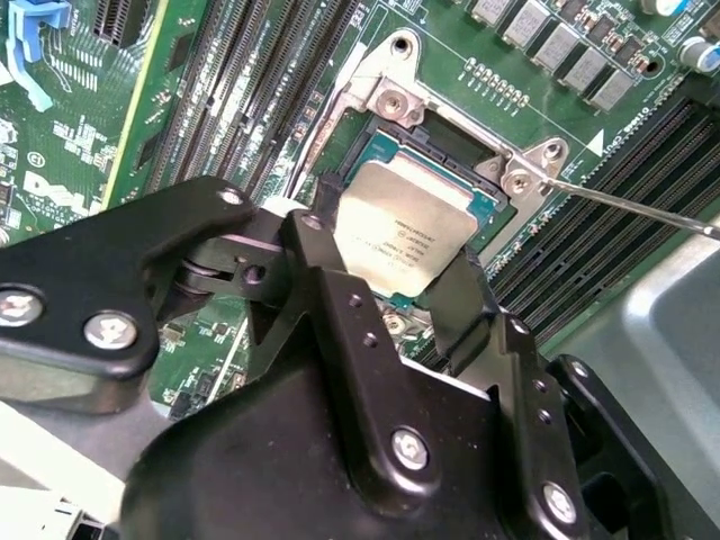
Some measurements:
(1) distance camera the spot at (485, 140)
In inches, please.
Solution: 5.1 in from the camera.
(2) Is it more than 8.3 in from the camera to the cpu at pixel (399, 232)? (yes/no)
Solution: no
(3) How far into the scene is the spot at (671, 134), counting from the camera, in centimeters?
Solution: I'd estimate 13.0 cm.
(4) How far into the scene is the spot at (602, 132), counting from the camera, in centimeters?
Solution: The depth is 13.2 cm.
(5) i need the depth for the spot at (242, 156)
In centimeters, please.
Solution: Around 13.7 cm.
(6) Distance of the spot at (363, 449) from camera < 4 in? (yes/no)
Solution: yes
